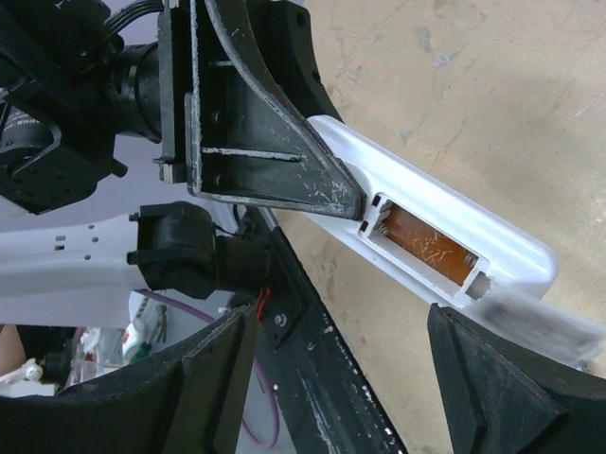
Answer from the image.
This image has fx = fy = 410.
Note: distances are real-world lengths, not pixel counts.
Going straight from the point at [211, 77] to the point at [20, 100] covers 12.8 centimeters.
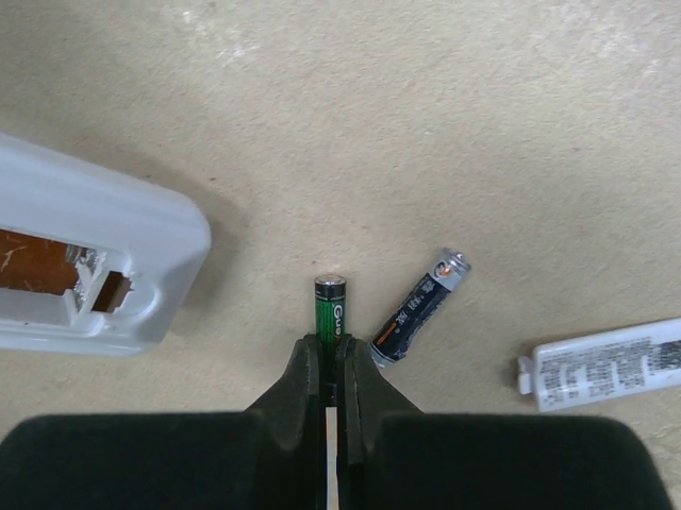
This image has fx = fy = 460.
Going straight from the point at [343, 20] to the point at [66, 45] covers 8.0 centimeters.
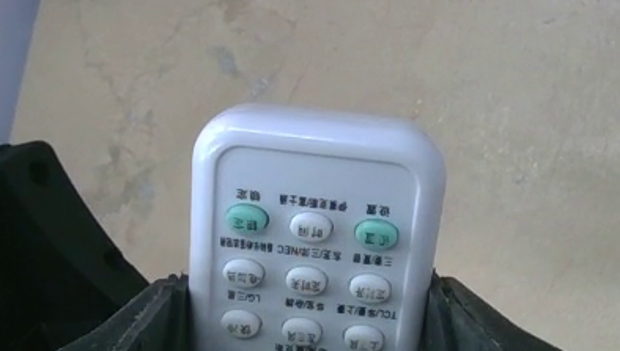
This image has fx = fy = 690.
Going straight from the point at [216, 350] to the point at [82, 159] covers 47.8 centimeters.
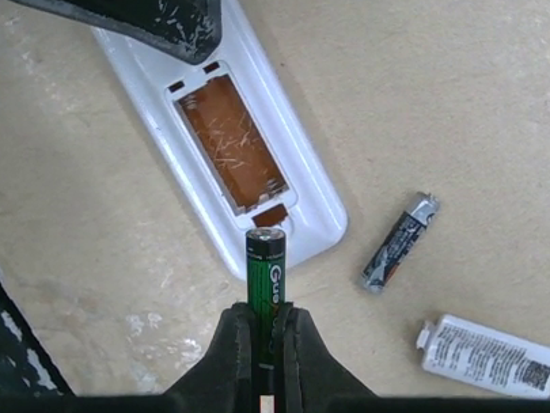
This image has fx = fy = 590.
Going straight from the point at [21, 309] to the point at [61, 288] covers 2.0 centimeters.
